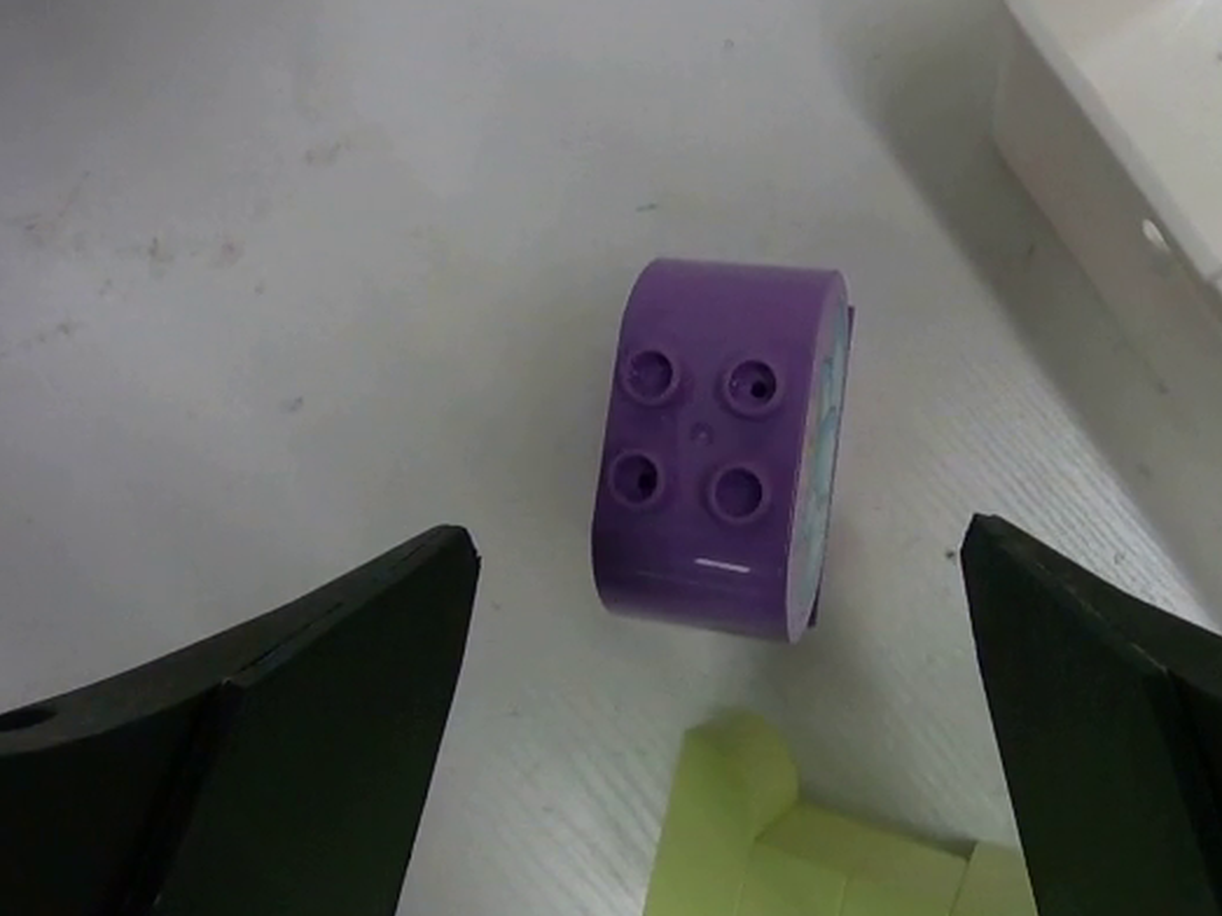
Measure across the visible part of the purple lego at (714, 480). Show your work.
Physical span ≈ 5.7 cm
Opposite edges: (697, 624), (742, 265)
Apparent span = sqrt((742 - 697)^2 + (624 - 265)^2) = 362 px
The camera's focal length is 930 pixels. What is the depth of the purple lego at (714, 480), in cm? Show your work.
Depth = focal length * physical span / apparent span = 930 * 5.7 / 362 = 14.6 cm
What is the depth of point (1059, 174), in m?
0.190
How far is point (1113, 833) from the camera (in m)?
0.090
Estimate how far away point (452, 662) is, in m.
0.140
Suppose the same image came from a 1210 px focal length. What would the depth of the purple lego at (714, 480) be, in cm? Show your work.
Depth = focal length * physical span / apparent span = 1210 * 5.7 / 362 = 19.1 cm
